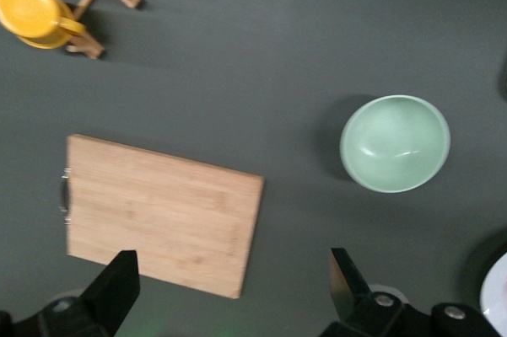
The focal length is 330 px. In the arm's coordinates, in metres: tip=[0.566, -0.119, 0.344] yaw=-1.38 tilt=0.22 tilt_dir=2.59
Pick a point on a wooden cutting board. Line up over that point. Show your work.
Wooden cutting board: pixel (184, 212)
Spot straight below the gripper: (283, 130)
Error right in the picture ~ -0.166 m
Error up in the picture ~ -0.141 m
Picture right, in the arm's axes = (cos(yaw), sin(yaw)) = (cos(-1.38), sin(-1.38)) = (0.190, -0.982)
Picture up, in the arm's axes = (-sin(yaw), cos(yaw)) = (0.982, 0.190)
Move = error right * picture right + error up * picture up = -0.166 * (0.190, -0.982) + (-0.141) * (0.982, 0.190) = (-0.170, 0.136) m
New position = tip + move = (0.566, -0.119) + (-0.170, 0.136) = (0.396, 0.017) m
Distance to move = sqrt((-0.170)**2 + 0.136**2) = 0.218 m
Already lined up (within 0.02 m)? 0.218 >= 0.02, so no
